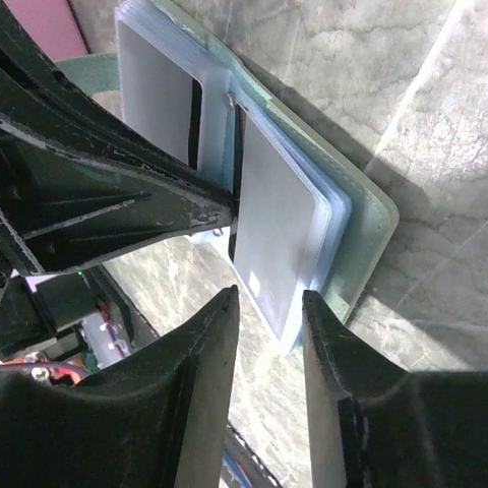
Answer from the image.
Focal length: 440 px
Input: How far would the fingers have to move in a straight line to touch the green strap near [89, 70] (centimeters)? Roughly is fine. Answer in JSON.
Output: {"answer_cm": 16}
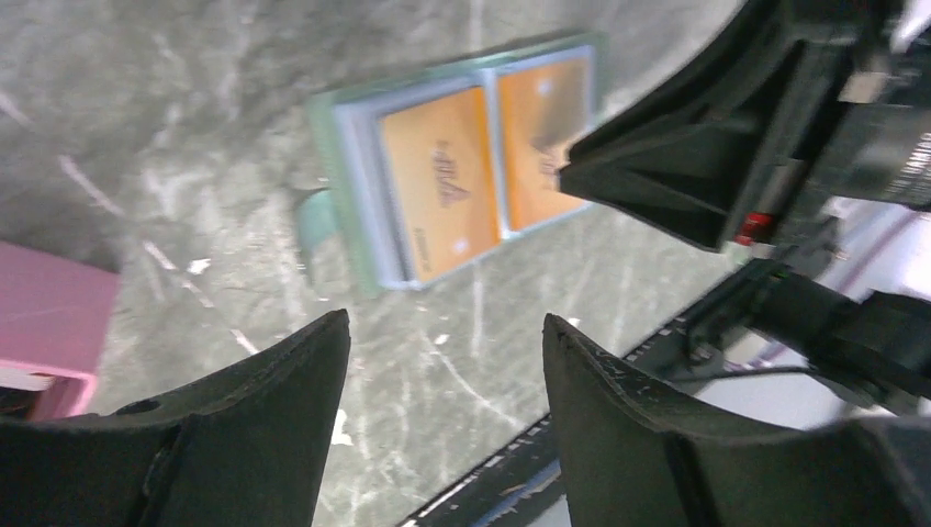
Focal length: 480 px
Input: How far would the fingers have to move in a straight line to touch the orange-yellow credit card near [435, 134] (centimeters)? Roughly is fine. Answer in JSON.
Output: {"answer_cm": 10}
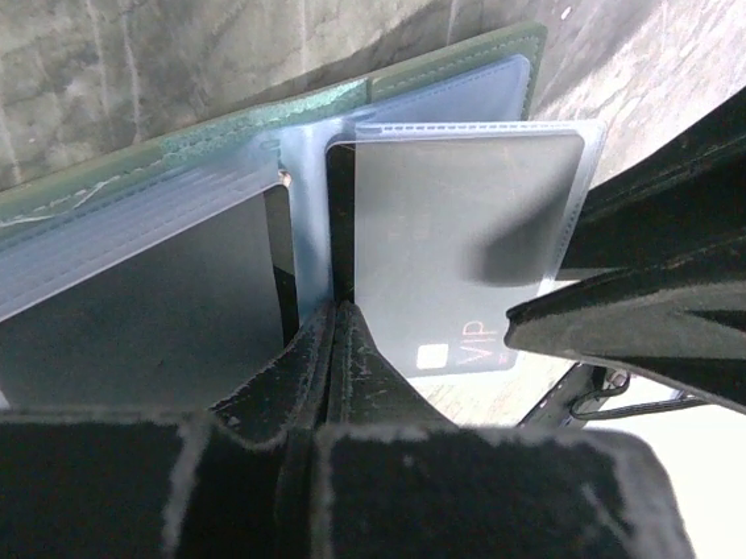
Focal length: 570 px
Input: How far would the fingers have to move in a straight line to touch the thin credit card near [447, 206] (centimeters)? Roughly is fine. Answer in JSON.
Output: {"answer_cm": 4}
